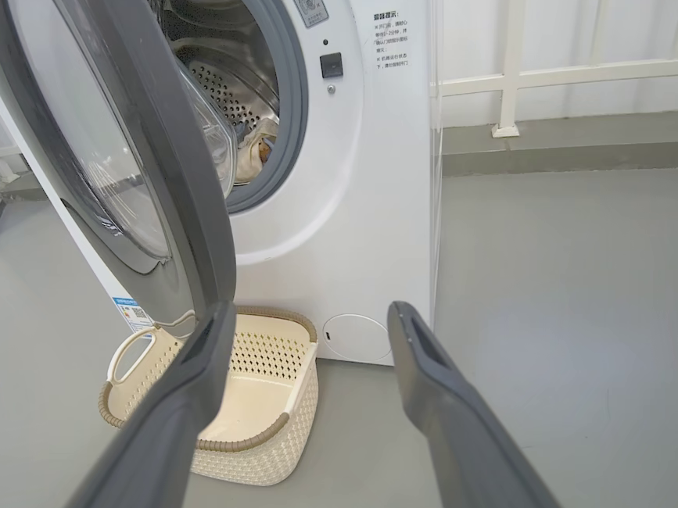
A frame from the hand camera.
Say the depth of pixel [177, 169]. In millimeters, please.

194 millimeters

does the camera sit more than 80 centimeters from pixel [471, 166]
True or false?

true

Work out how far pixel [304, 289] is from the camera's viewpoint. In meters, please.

0.536 meters

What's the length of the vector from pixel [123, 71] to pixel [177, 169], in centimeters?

5.1 centimeters

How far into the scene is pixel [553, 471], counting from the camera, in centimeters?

45.2 centimeters

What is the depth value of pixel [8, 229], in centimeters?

143.2 centimeters

